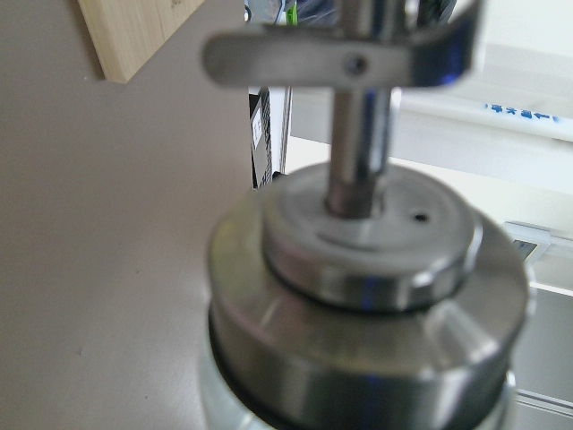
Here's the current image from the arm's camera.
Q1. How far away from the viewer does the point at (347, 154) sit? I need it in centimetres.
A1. About 10.9 centimetres.

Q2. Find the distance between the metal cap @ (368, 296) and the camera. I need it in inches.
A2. Close to 4.0 inches.

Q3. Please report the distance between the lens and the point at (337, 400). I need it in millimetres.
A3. 100 millimetres or so.

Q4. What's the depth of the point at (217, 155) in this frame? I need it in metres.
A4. It's about 0.574 metres away.

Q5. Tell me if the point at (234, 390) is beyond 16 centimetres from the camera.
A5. no

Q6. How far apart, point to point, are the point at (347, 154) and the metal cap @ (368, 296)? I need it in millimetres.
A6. approx 37 millimetres

